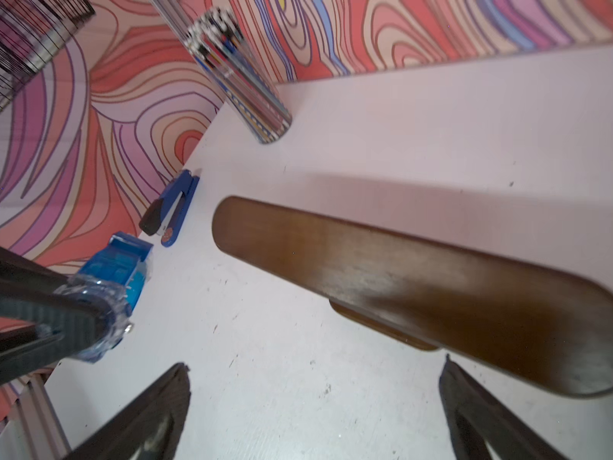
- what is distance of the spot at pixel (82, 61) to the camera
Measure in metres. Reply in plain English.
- 0.498 m from the camera.
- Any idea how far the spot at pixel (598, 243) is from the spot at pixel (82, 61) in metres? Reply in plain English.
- I get 0.797 m.
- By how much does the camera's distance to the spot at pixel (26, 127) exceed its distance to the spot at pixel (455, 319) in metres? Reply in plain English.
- 0.342 m.
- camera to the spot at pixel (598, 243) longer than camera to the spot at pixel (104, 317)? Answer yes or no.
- Yes.
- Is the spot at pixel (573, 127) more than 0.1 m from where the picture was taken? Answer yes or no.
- Yes.
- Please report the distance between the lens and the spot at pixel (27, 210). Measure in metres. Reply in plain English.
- The camera is 0.477 m from the spot at pixel (27, 210).
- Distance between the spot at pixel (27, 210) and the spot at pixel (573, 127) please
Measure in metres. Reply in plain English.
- roughly 0.821 m
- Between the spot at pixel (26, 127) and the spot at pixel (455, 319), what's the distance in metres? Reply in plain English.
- Somewhere around 0.679 m.
